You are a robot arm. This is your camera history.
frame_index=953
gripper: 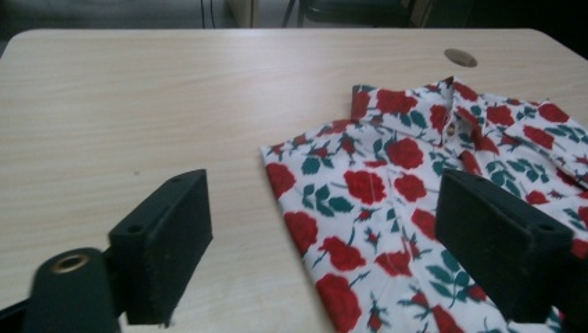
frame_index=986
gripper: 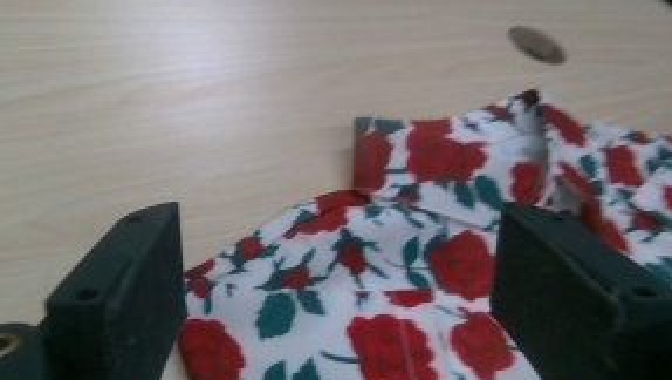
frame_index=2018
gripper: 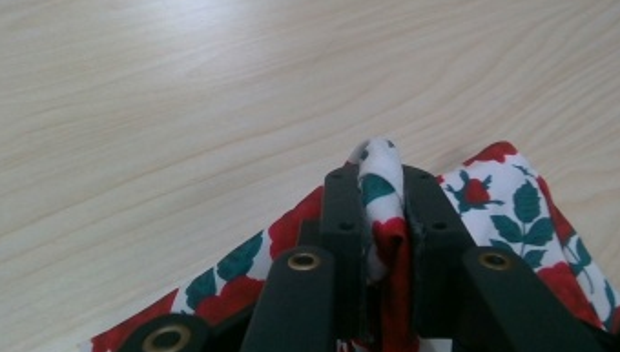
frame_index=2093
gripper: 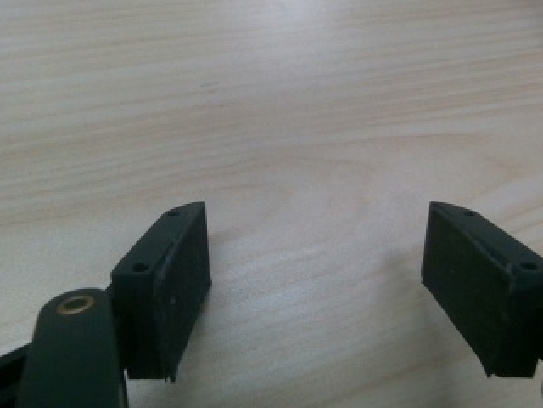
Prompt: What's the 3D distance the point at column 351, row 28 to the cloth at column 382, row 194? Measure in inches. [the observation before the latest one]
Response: 7.9 inches

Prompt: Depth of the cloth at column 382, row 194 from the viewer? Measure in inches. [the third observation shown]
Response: 3.6 inches

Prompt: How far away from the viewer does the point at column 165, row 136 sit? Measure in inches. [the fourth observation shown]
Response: 5.1 inches

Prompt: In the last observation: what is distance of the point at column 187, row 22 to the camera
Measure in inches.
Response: 6.0 inches

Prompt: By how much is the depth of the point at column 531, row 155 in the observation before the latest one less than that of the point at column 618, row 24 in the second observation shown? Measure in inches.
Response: 10.6 inches

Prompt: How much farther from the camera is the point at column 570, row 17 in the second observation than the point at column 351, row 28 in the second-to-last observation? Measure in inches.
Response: 8.4 inches

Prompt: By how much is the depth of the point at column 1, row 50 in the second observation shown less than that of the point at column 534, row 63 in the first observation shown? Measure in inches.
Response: 8.6 inches

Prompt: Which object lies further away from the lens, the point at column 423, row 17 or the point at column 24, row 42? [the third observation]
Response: the point at column 423, row 17

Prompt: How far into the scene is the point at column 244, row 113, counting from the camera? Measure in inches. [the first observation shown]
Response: 11.6 inches

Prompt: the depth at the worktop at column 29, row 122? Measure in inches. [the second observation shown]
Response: 8.7 inches

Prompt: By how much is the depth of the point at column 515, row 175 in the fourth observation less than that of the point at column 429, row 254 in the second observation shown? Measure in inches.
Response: 4.2 inches

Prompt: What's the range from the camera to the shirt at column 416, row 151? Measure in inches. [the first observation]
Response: 11.2 inches

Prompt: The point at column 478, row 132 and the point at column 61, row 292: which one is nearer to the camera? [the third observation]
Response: the point at column 61, row 292

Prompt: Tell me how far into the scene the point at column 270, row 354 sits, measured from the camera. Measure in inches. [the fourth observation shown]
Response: 3.9 inches

